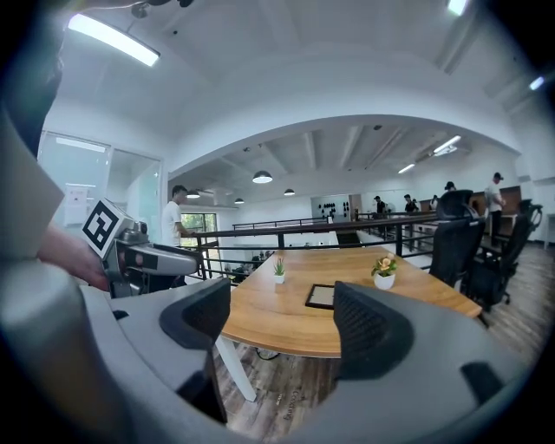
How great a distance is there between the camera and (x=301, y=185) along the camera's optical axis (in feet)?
18.635

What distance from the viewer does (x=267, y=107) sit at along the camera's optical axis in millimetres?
1368

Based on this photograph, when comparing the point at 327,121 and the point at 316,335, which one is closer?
the point at 316,335

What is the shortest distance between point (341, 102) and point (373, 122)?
44.6 cm

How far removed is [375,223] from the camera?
1.108 meters

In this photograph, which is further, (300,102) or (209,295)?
(300,102)

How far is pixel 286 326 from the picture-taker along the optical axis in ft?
1.104

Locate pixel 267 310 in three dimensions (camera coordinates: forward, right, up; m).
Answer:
(0.424, -0.043, -0.335)

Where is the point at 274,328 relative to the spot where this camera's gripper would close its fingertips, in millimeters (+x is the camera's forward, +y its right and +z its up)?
(226, -8, -282)

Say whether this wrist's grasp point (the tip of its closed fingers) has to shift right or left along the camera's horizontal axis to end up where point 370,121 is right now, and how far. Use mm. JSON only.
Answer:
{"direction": "right", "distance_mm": 1074}

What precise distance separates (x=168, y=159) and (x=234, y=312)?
2760 millimetres

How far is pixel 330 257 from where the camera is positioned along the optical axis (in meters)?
0.916

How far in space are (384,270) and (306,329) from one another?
0.380m

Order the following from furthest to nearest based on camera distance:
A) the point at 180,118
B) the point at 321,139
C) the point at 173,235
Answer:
the point at 321,139 > the point at 180,118 > the point at 173,235

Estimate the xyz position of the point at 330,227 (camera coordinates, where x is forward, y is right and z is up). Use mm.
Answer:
(1236, 505, -86)

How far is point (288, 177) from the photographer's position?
5836 millimetres

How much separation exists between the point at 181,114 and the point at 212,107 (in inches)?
37.89

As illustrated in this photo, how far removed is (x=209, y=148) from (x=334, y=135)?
3532 millimetres

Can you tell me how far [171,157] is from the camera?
1.905 metres

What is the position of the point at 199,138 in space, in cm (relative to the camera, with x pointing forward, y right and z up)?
(172.0, -127.4, 129.3)

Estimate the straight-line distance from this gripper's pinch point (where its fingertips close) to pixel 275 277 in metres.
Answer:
0.569

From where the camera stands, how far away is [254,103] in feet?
4.674

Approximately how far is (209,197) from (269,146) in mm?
3221

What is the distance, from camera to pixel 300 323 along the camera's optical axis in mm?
342

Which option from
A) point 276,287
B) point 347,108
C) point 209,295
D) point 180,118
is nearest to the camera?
point 209,295

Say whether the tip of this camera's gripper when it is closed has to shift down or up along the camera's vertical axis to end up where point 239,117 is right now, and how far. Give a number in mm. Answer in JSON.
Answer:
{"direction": "up", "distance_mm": 1439}

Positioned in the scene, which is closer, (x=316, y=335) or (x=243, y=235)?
(x=316, y=335)
